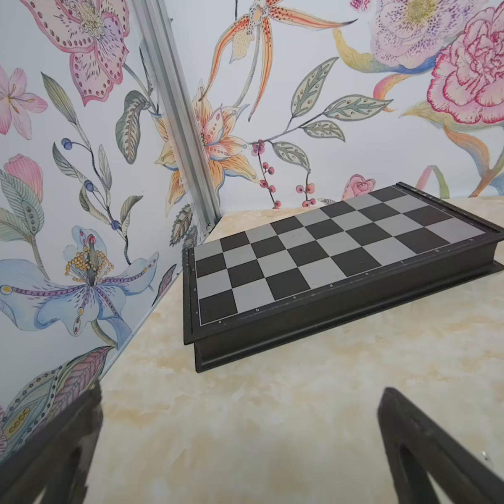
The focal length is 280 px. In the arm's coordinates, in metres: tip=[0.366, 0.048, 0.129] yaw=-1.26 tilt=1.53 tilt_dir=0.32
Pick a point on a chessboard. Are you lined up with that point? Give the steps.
Chessboard: pixel (330, 265)
Going straight down, the gripper lands: below the image
Offset right in the image ~ 0.075 m
Offset up in the image ~ 0.183 m
Image right, in the arm's axes = (cos(yaw), sin(yaw)) = (cos(-1.26), sin(-1.26)) = (0.306, -0.952)
Image up, in the arm's axes = (-sin(yaw), cos(yaw)) = (0.952, 0.306)
Move = offset right * image right + offset up * image up = 0.075 * (0.306, -0.952) + 0.183 * (0.952, 0.306) = (0.197, -0.015) m
New position = tip + move = (0.366, 0.048) + (0.197, -0.015) = (0.563, 0.033) m
Distance to move = sqrt(0.197**2 + (-0.015)**2) = 0.198 m
Lined up (within 0.02 m)? 0.198 >= 0.02, so no
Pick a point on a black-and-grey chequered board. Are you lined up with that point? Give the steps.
Black-and-grey chequered board: pixel (263, 265)
Going straight down, the gripper lands: below the image
Offset right in the image ~ 0.007 m
Offset up in the image ~ 0.204 m
Image right, in the arm's axes = (cos(yaw), sin(yaw)) = (cos(-1.26), sin(-1.26)) = (0.306, -0.952)
Image up, in the arm's axes = (-sin(yaw), cos(yaw)) = (0.952, 0.306)
Move = offset right * image right + offset up * image up = 0.007 * (0.306, -0.952) + 0.204 * (0.952, 0.306) = (0.196, 0.056) m
New position = tip + move = (0.366, 0.048) + (0.196, 0.056) = (0.562, 0.104) m
Distance to move = sqrt(0.196**2 + 0.056**2) = 0.204 m
Lined up (within 0.02 m)? 0.204 >= 0.02, so no
